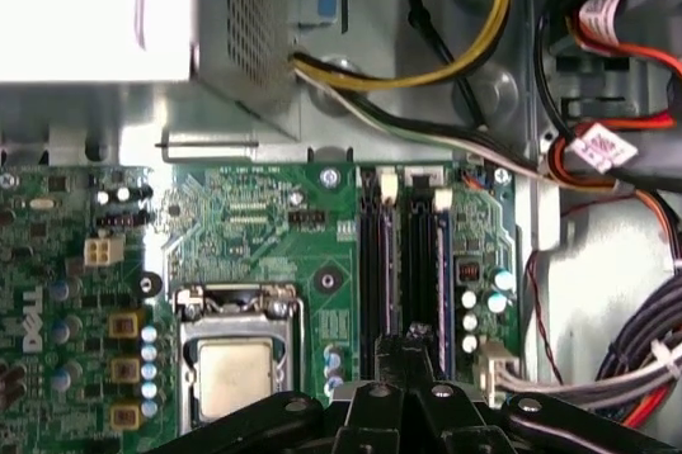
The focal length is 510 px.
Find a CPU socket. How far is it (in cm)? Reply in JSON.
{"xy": [240, 331], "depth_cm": 20.2}
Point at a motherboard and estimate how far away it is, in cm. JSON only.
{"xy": [145, 302], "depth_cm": 20.6}
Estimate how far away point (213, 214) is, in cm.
20.9
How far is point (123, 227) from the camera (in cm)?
20.7
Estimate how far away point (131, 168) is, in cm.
20.8
